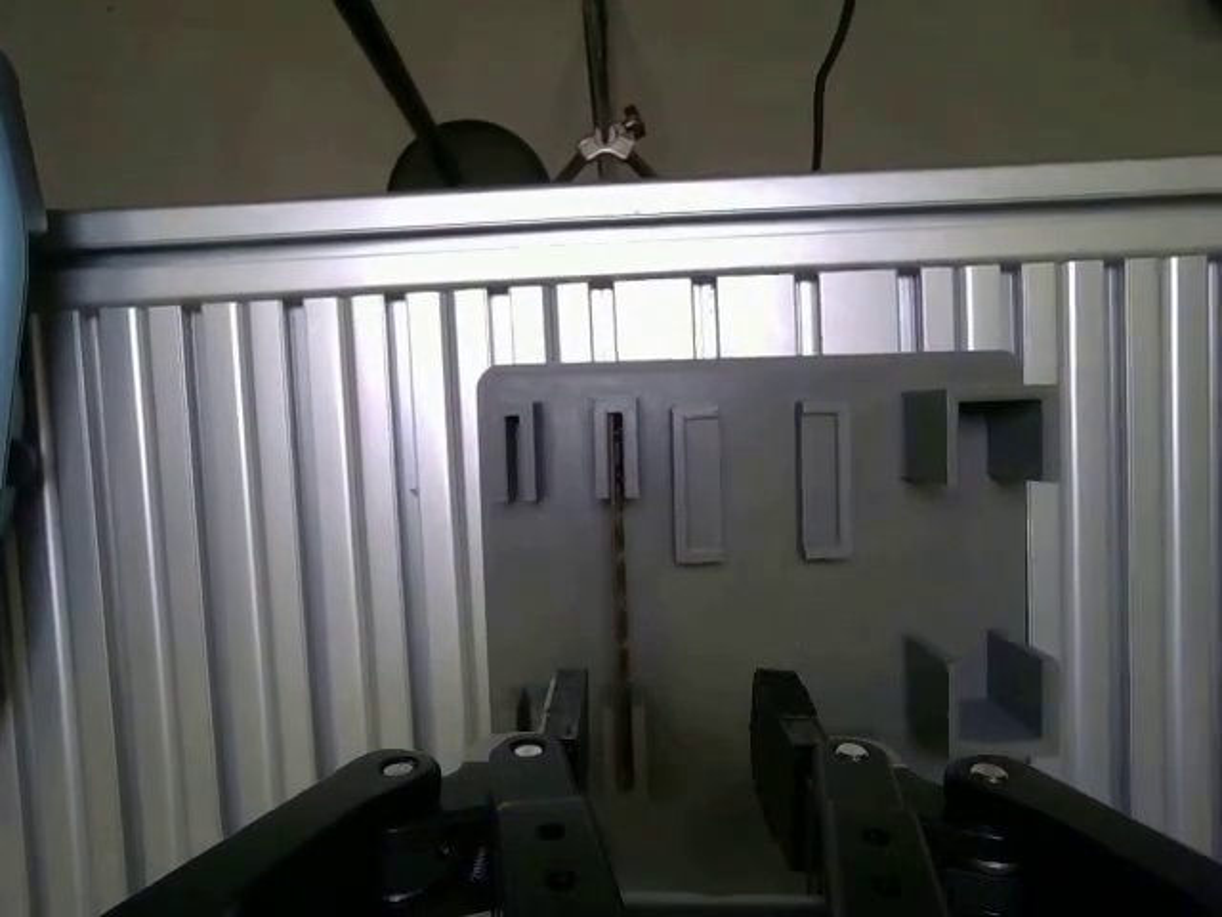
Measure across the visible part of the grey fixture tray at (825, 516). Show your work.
Real span ~ 20.6 cm
Edges: (487, 633), (1023, 615)
Span in pixels = sqrt((1023 - 487)**2 + (633 - 615)**2) = 536 px
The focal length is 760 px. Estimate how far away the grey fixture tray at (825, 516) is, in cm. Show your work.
Depth = focal length * real span / span in pixels = 760 * 20.6 / 536 = 29.2 cm
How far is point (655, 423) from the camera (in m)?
0.281
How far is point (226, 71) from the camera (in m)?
1.061
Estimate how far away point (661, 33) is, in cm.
105.6
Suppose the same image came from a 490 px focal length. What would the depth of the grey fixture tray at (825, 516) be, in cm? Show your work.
Depth = focal length * real span / span in pixels = 490 * 20.6 / 536 = 18.8 cm
